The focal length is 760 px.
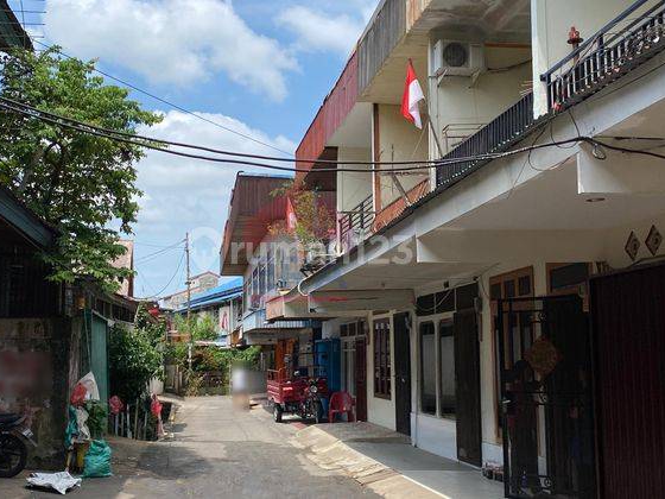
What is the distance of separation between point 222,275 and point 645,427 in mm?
33302

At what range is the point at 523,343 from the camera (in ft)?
32.5

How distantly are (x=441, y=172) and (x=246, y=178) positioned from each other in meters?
15.3

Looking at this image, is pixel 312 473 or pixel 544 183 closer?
pixel 544 183

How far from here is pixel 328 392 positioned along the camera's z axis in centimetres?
2122

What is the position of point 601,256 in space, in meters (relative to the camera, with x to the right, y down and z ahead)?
(2.95, 0.07, 8.53)

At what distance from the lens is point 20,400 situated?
10.7 metres

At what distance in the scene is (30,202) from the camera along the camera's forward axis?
12.6m

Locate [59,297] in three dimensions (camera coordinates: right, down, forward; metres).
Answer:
(-3.97, 0.70, 10.98)

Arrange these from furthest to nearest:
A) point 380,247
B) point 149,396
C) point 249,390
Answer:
1. point 249,390
2. point 149,396
3. point 380,247

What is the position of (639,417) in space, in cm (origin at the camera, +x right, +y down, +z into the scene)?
(304, 167, 772)

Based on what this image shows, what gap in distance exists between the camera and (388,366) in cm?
1671

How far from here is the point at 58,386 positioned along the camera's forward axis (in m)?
10.8

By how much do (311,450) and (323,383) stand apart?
613 centimetres

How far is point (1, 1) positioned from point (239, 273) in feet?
86.1

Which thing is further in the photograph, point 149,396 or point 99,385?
point 149,396

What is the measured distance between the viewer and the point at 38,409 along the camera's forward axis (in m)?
10.7

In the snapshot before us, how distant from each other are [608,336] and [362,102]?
750cm

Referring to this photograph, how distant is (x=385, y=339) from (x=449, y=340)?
164 inches

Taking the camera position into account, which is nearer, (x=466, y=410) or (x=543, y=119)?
(x=543, y=119)

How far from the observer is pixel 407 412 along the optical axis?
1546cm

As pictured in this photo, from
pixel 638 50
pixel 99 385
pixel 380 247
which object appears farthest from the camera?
pixel 99 385

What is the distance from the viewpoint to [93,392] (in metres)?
11.1
